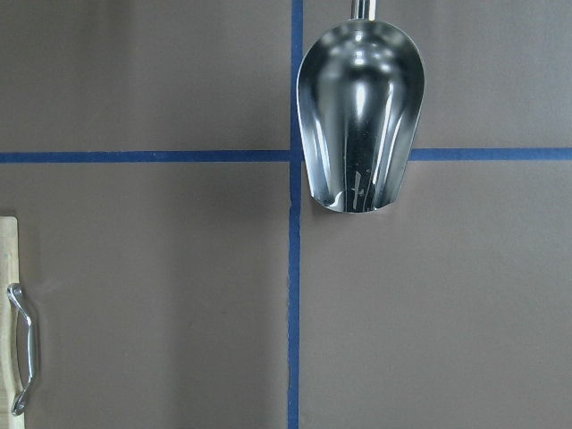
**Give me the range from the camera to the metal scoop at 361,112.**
Roughly 321 mm.

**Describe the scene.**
A shiny metal scoop lies on a grey-brown surface divided by crossing blue lines. At the left edge, part of a pale object with a curved metal handle is visible. The rest of the surface is empty.

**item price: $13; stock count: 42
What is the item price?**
$13

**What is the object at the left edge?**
It is a pale, flat piece with a curved metal handle, only partly in view.

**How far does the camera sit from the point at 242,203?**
Roughly 365 mm.

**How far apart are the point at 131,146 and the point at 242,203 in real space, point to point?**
Roughly 114 mm.

